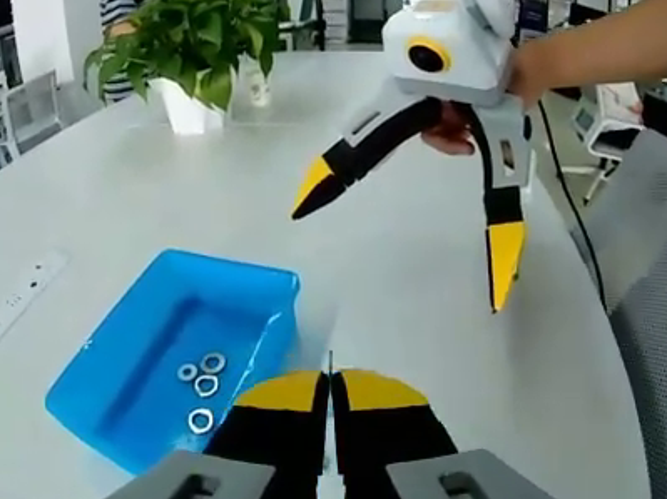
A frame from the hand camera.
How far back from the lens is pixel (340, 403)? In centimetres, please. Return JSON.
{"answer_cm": 9.4}
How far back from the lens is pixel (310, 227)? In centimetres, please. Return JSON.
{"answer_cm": 38.3}
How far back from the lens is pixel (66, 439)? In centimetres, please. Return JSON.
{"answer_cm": 17.4}
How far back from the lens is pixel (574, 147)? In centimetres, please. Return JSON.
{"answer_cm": 244.3}
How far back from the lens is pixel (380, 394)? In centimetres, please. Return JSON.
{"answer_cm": 9.2}
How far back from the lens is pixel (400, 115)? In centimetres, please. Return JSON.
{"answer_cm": 22.8}
